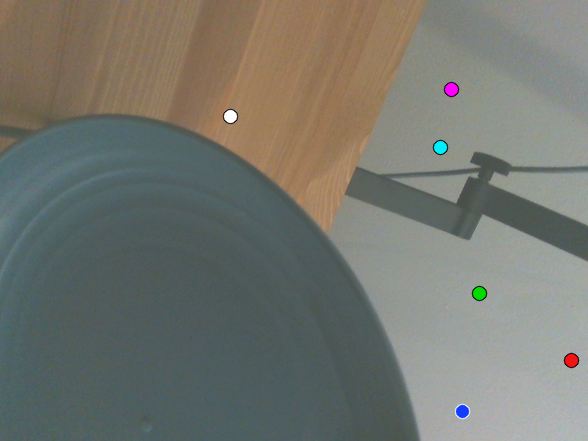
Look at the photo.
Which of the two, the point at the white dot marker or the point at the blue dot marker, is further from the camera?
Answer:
the point at the blue dot marker
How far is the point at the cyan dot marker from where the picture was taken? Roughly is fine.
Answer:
692 millimetres
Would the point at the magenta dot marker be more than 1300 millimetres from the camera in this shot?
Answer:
nope
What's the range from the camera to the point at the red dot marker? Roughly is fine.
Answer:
630 millimetres
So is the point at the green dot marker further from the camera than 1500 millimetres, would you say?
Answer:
nope
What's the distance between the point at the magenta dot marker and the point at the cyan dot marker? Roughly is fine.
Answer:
70 millimetres
